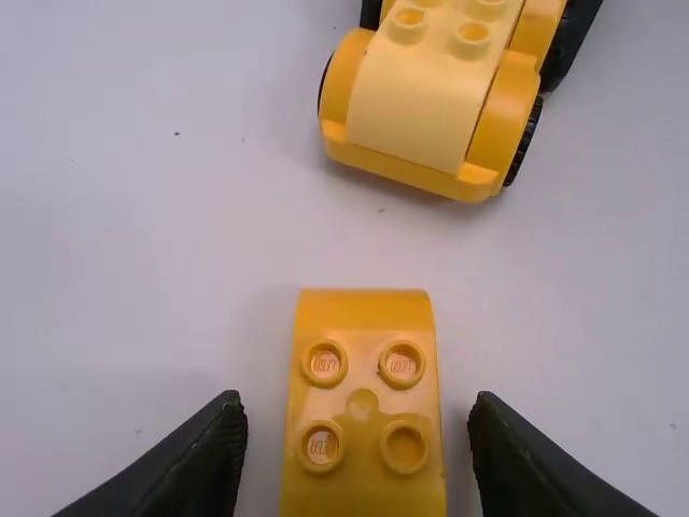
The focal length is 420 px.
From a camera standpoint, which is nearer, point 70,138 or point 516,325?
point 516,325

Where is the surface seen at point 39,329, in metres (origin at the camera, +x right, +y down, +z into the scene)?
(-0.086, 0.018, 0.114)

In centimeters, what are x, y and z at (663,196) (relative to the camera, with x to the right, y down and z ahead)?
(9.9, -2.1, 13.3)

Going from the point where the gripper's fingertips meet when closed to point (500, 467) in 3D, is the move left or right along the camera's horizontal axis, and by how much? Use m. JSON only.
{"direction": "right", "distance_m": 0.026}

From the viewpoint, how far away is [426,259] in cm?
12.3

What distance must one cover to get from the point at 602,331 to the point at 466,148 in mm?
63

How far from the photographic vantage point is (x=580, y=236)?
0.13 meters

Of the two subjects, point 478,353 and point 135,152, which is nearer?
point 478,353

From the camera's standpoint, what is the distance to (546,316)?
0.12 metres

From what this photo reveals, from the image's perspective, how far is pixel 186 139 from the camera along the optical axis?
0.14 metres

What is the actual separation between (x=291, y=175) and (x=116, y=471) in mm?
94

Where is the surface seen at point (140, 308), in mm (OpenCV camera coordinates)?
(-60, 13, 117)

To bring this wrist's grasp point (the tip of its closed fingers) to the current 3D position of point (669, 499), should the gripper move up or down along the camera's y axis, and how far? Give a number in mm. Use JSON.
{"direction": "down", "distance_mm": 20}

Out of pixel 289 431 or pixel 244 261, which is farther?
pixel 244 261

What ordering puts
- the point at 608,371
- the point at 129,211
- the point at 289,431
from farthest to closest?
the point at 129,211 > the point at 608,371 > the point at 289,431

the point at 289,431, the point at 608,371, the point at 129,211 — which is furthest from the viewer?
the point at 129,211

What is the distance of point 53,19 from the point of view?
0.561 feet

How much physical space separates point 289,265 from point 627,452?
9.8cm

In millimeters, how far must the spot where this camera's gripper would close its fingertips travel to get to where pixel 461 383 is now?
30

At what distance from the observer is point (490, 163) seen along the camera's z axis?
10.5 centimetres

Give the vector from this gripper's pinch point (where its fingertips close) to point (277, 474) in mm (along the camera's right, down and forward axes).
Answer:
(-19, 16, 4)

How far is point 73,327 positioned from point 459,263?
0.11 m

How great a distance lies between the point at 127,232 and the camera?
128 millimetres

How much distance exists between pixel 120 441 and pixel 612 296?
13.6 cm

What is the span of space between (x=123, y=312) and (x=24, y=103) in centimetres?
9.7

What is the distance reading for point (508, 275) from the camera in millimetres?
121

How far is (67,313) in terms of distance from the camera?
0.12 metres
